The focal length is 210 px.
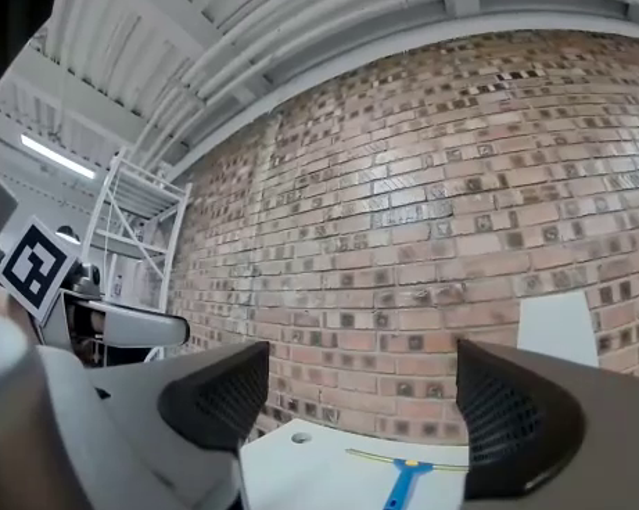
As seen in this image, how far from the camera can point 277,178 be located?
974 millimetres

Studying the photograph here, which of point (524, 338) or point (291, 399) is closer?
point (524, 338)

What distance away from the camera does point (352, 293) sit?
626 mm

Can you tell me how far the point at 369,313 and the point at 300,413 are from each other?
43.2cm

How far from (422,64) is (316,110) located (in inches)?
23.03

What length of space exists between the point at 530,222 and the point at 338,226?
58.4 cm

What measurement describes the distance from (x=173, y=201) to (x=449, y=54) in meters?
2.089

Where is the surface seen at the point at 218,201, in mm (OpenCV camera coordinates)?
(-641, -320, 1264)

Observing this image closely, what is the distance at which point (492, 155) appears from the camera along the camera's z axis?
0.451 m

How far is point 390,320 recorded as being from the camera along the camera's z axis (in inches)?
21.42

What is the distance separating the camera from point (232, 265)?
1.010 m

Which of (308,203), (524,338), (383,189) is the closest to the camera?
(524,338)

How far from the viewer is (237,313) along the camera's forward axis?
2.984 feet

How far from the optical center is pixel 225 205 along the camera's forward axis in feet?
3.922

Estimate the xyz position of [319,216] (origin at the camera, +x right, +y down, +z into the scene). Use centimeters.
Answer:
(-0.2, -14.0, 76.7)

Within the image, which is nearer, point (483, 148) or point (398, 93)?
point (483, 148)

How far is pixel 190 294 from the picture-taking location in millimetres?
1206

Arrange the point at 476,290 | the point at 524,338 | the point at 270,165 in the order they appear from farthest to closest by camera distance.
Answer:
the point at 270,165 > the point at 476,290 > the point at 524,338

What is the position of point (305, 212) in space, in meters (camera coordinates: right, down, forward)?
(-0.056, -0.164, 0.812)

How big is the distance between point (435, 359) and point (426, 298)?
16.1cm

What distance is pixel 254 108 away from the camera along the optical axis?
1.418 m

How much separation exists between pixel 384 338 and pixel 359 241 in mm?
300

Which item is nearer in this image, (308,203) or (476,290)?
(476,290)
